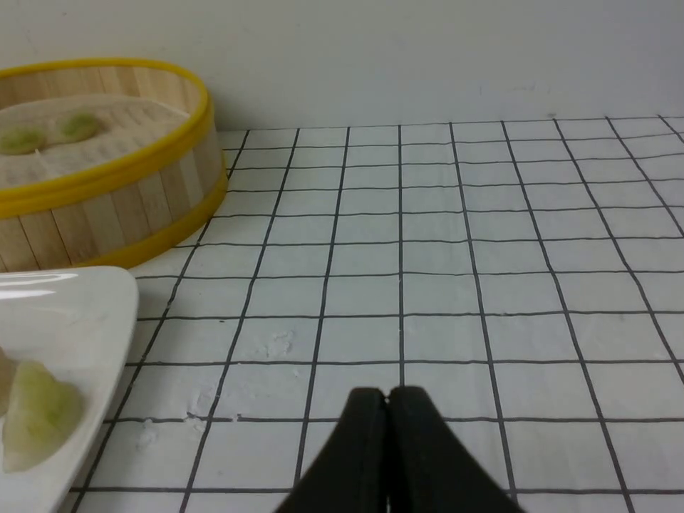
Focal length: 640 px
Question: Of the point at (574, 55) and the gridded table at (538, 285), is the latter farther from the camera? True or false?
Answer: False.

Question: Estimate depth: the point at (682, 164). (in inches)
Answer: 19.0

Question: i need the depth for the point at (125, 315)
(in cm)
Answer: 34.6

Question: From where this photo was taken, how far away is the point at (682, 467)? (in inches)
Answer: 10.5

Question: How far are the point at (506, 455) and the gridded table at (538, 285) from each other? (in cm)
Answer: 12.7

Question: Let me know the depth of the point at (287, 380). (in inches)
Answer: 13.0

